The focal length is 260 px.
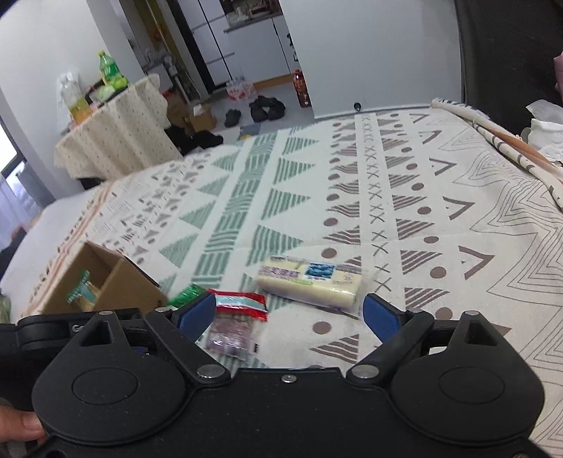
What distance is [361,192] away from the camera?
34.5cm

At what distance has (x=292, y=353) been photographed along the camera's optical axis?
8.96 inches

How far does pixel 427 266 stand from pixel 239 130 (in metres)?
1.759

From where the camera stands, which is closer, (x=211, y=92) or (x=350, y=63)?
(x=350, y=63)

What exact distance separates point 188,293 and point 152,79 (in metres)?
1.016

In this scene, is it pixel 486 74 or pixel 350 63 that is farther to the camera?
pixel 350 63

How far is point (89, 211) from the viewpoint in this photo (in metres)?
0.657

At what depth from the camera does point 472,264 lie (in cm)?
21.9

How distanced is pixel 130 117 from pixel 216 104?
1854 mm

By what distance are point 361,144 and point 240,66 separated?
2.476m

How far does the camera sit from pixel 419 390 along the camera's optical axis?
0.149ft

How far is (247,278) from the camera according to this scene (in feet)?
1.006

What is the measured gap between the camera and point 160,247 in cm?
40.6

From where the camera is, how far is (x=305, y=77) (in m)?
1.248

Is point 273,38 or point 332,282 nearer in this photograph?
point 332,282

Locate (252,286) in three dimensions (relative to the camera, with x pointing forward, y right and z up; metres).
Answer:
(0.297, -0.041, -0.063)

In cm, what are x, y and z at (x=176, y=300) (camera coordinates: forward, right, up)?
(26.9, -12.6, -7.7)

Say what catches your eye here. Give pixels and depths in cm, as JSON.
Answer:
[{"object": "red-topped packet", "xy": [239, 307], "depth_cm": 25.7}, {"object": "cream packet", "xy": [310, 282], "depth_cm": 24.8}, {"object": "tablecloth", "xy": [457, 197], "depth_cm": 27.9}, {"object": "box", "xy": [130, 285], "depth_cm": 25.4}]
